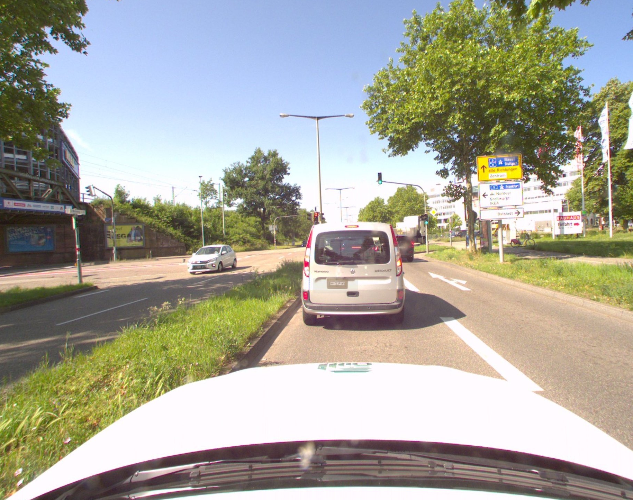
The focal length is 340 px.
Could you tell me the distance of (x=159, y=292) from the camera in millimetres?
11645

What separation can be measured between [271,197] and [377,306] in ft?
236

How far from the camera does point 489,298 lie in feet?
25.5

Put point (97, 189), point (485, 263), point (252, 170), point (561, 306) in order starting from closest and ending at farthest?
point (561, 306) < point (485, 263) < point (97, 189) < point (252, 170)

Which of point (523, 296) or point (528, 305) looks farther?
point (523, 296)

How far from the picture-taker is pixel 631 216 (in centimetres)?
1526

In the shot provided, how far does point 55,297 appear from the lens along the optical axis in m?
11.9

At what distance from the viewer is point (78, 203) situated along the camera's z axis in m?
39.5

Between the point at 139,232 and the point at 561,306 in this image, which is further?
the point at 139,232

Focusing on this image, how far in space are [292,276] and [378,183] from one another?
14.8 metres

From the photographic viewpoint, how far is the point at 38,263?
3740 cm

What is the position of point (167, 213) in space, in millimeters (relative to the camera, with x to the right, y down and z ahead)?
(-19520, -4889, 45829)

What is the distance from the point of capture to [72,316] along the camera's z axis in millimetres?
8338

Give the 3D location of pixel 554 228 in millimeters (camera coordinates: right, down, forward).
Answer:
(21214, -1920, 28246)

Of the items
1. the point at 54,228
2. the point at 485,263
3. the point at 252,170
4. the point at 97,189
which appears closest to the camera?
the point at 485,263

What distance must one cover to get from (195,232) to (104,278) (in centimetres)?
2757

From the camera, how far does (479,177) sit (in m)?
14.8

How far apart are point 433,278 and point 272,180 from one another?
220ft

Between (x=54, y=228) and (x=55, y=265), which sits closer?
(x=55, y=265)

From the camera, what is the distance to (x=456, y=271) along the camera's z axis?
13996mm

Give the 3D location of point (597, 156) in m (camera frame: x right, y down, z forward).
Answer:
(41.59, -13.56, 46.03)

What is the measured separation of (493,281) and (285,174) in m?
66.0

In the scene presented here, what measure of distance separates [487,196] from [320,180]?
12175mm
